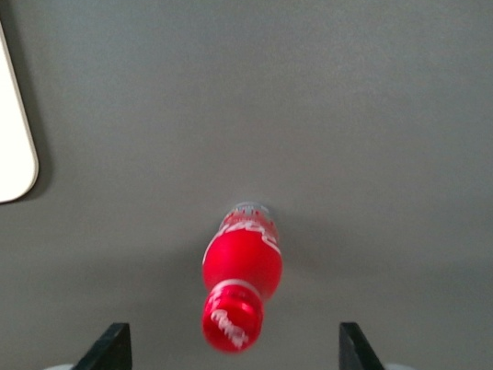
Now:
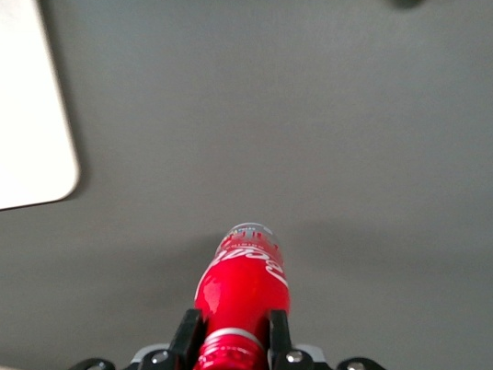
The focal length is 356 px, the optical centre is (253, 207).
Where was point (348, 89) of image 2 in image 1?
[356, 64]
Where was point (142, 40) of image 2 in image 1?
[110, 10]
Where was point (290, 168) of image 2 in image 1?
[288, 160]
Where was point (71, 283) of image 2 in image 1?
[31, 298]
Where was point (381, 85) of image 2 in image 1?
[395, 58]
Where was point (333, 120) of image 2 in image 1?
[339, 101]
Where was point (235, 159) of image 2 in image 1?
[223, 150]
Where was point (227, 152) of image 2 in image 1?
[213, 141]
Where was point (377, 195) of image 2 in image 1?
[393, 191]
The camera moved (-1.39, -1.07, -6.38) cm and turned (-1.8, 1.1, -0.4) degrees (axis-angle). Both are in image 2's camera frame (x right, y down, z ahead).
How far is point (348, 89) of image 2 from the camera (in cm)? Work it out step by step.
Same point in image 1: (356, 64)
Lens distortion: small
Corrected for the turn = (356, 64) rotated by (1.8, -1.1, 0.4) degrees = (351, 52)
Parallax in y = 52 - 89 = -37 px
Pixels from centre = 52 - 207 = -155 px
Depth = (focal length * move down - pixels from centre * move ahead) / parallax = (356 * (-1.07) - (-155) * (-6.38)) / (-37) = (-380.92 - 988.9) / (-37) = -1369.82 / (-37) = 37.0 cm
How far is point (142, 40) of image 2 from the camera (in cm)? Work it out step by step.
Same point in image 1: (110, 10)
Lens distortion: small
Corrected for the turn = (110, 10) rotated by (1.8, -1.1, 0.4) degrees = (101, -8)
Parallax in y = -8 - 40 = -48 px
Pixels from centre = -8 - 207 = -215 px
Depth = (focal length * move down - pixels from centre * move ahead) / parallax = (356 * (-1.07) - (-215) * (-6.38)) / (-48) = (-380.92 - 1371.7) / (-48) = -1752.62 / (-48) = 36.5 cm
